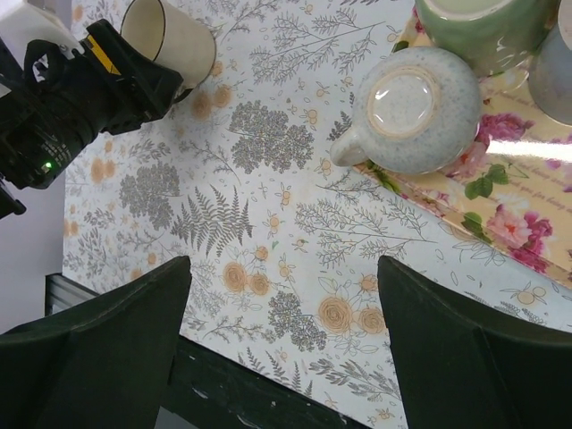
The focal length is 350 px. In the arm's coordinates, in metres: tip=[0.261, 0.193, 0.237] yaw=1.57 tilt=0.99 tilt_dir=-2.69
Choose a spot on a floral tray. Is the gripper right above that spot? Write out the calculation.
Floral tray: at (505, 194)
Spot straight below the gripper: (416, 234)
Offset right in the image ≈ 0.074 m
Offset up in the image ≈ 0.036 m
Image right, in the arm's axes = (cos(yaw), sin(yaw)) = (cos(1.57), sin(1.57)) = (0.001, 1.000)
Image up, in the arm's axes = (-sin(yaw), cos(yaw)) = (-1.000, 0.001)
Move = offset right × image right + offset up × image up = 0.074 × (0.001, 1.000) + 0.036 × (-1.000, 0.001) = (-0.036, 0.074) m
Target = tip + move = (0.261, 0.193) + (-0.036, 0.074) = (0.225, 0.267) m
Distance to move = √((-0.036)² + 0.074²) = 0.082 m
Lined up (within 0.02 m)? 0.082 ≥ 0.02, so no
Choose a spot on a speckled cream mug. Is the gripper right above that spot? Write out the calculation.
Speckled cream mug: at (417, 103)
Spot straight below the gripper: (416, 234)
Offset right in the image ≈ 0.024 m
Offset up in the image ≈ 0.097 m
Image right, in the arm's axes = (cos(yaw), sin(yaw)) = (cos(1.57), sin(1.57)) = (0.001, 1.000)
Image up, in the arm's axes = (-sin(yaw), cos(yaw)) = (-1.000, 0.001)
Move = offset right × image right + offset up × image up = 0.024 × (0.001, 1.000) + 0.097 × (-1.000, 0.001) = (-0.097, 0.024) m
Target = tip + move = (0.261, 0.193) + (-0.097, 0.024) = (0.164, 0.217) m
Distance to move = √((-0.097)² + 0.024²) = 0.100 m
Lined up (within 0.02 m)? 0.100 ≥ 0.02, so no
